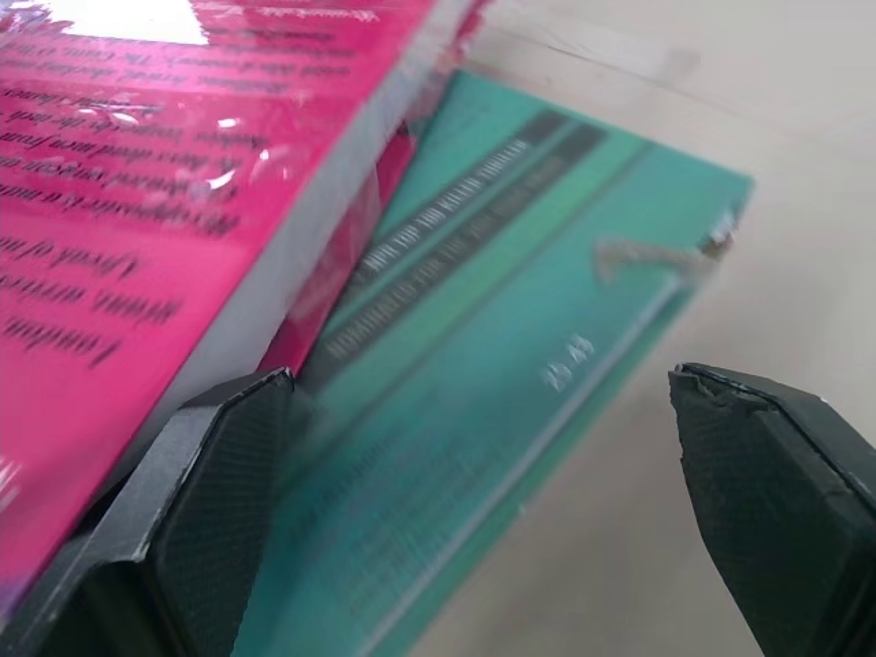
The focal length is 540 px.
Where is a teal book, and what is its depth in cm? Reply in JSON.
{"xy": [472, 349], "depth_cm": 11.2}
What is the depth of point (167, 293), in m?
0.09
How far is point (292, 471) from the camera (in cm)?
9.8
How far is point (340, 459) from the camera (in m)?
0.10
